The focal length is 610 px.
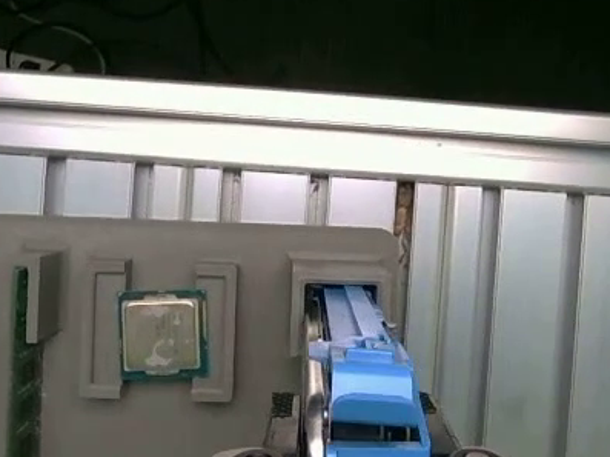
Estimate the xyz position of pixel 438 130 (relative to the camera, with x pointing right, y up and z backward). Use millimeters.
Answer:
(62, 46, -277)

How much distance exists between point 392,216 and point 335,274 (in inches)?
2.02

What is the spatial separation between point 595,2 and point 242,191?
1078 millimetres

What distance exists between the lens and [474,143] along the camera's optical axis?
0.28 m

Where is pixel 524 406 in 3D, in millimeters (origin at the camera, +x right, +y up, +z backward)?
(103, -83, -287)

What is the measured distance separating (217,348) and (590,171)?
0.19m

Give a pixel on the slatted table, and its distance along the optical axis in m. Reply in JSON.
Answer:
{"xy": [596, 311], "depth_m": 0.284}

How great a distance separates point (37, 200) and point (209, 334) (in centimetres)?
9.9

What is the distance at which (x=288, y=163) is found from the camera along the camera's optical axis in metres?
0.28

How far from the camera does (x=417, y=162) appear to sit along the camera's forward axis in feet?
0.92

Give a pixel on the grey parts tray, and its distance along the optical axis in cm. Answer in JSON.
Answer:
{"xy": [0, 242], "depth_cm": 26.9}

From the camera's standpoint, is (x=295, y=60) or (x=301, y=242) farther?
(x=295, y=60)

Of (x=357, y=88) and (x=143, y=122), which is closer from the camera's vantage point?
(x=143, y=122)

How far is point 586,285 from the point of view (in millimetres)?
283

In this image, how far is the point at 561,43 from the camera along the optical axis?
3.608ft

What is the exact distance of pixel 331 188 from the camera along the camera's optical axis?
0.28 meters

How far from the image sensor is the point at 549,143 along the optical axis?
0.913 ft

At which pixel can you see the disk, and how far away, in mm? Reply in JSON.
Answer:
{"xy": [371, 396], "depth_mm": 133}

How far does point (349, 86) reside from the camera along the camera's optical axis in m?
1.10
